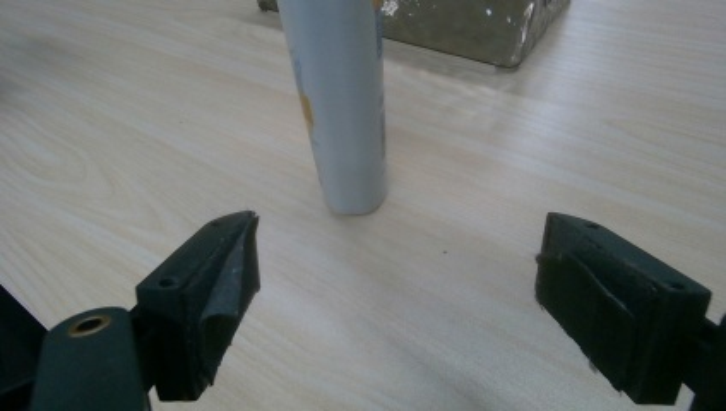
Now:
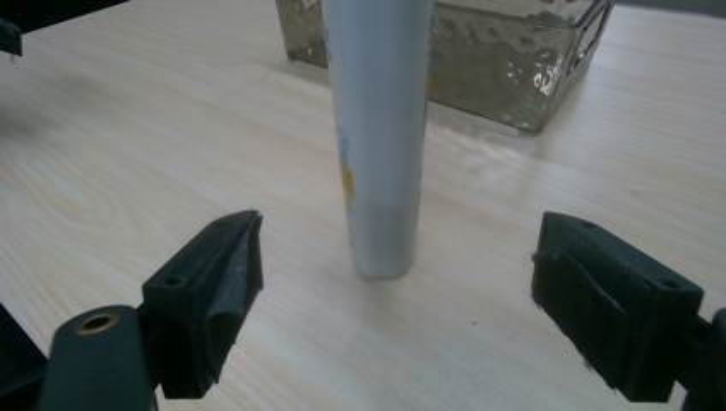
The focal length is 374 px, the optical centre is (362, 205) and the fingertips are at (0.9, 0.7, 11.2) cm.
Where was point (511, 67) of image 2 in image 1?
[484, 4]
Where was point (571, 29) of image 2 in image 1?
out of view
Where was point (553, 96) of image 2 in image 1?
[529, 29]
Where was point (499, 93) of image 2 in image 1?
[474, 31]
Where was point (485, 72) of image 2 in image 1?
[459, 10]
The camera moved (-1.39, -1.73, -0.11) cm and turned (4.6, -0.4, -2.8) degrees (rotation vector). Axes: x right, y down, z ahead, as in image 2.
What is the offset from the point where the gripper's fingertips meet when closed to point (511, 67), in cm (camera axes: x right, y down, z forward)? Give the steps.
Match in image 1: (484, 4)
Lens distortion: small
Without the rotation = (484, 4) rotated by (-4.6, 0.4, 2.8) degrees = (491, 47)
Shift in x = 491 - 511 = -20 px
Pixels from centre = 491 - 362 = 129 px
Depth = (focal length · move right - pixels from centre · move ahead) / shift = (374 · (-1.39) - 129 · (-0.11)) / (-20) = (-519.86 - (-14.19)) / (-20) = -505.67 / (-20) = 25.3 cm
Right of the camera = (x - centre x) · depth / focal length = (511 - 362) · 25.3 / 374 = 10.1 cm
Down from the camera = (y - centre y) · depth / focal length = (67 - 205) · 25.3 / 374 = -9.3 cm
From the fingertips = (right, down, depth) - fingertips = (10.1, -9.3, 25.3) - (0.9, 0.7, 11.2) = (9.2, -10.0, 14.1) cm
Between the fingers? no
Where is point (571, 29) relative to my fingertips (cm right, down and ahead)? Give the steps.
Match in image 1: out of view, so can't triangulate
Estimated depth ≈ 21.3 cm
Right of the camera = (x - centre x) · depth / focal length = (571 - 362) · 21.3 / 374 = 11.9 cm
Down from the camera = (y - centre y) · depth / focal length = (29 - 205) · 21.3 / 374 = -10.0 cm
From the fingertips = (right, down, depth) - fingertips = (11.9, -10.0, 21.3) - (0.9, 0.7, 11.2) = (11.0, -10.7, 10.1) cm
Between the fingers? no
